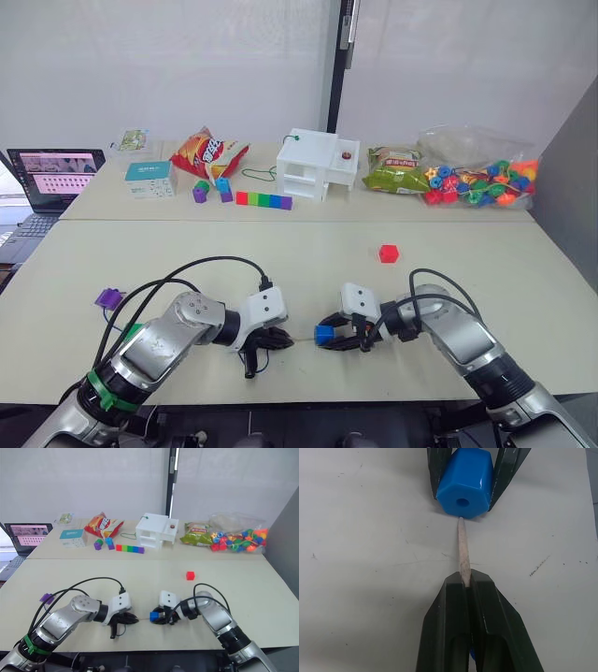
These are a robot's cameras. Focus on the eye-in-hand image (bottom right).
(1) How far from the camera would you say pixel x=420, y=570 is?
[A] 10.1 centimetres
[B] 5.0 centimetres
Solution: [A]
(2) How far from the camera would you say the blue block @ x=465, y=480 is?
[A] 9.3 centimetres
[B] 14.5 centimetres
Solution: [A]
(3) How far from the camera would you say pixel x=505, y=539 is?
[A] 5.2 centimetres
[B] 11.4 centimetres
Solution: [B]
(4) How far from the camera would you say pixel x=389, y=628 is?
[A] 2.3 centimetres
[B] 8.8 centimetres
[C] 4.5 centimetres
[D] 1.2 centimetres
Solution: [B]
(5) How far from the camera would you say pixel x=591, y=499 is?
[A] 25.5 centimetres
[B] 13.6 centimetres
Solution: [B]
